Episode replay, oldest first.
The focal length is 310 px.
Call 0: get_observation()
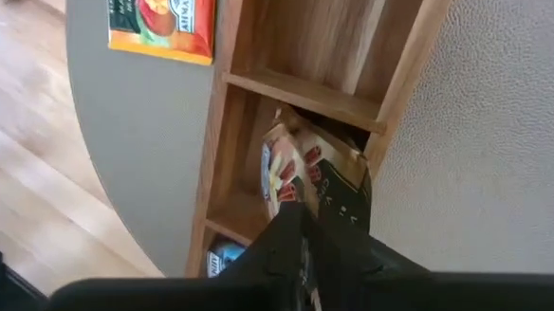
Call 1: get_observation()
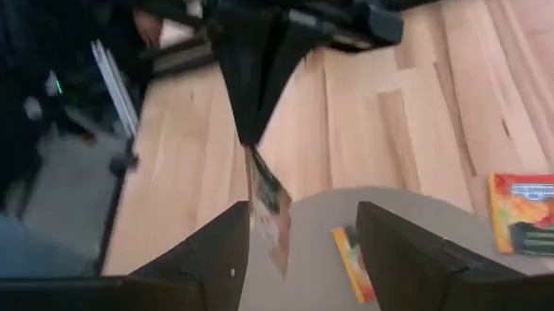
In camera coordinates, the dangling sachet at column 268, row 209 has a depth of 17.7cm.
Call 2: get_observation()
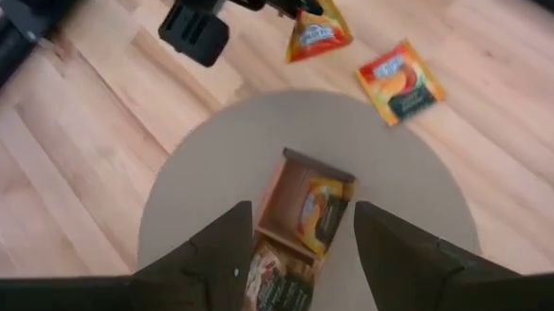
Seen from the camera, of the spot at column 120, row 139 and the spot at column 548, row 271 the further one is the spot at column 120, row 139.
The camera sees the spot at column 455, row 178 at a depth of 30.4cm.
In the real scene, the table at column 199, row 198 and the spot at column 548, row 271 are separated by 36.3cm, point to point.
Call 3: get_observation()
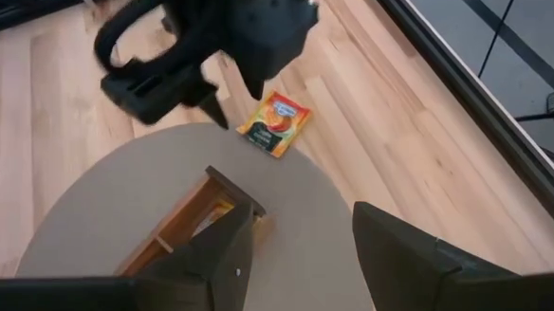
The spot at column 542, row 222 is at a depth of 29.7cm.
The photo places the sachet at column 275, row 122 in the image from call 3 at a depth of 38.0cm.
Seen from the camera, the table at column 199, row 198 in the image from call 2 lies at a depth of 37.0cm.
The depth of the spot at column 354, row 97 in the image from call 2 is 34.2cm.
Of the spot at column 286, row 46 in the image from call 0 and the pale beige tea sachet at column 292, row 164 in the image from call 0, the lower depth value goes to the pale beige tea sachet at column 292, row 164 in the image from call 0.
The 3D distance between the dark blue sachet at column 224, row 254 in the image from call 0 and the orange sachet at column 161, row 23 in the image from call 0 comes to 14.1cm.
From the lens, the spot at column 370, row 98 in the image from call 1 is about 38.9cm away.
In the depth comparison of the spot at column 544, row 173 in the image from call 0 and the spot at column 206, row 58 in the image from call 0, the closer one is the spot at column 544, row 173 in the image from call 0.
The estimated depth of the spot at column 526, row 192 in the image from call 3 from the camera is 31.1cm.
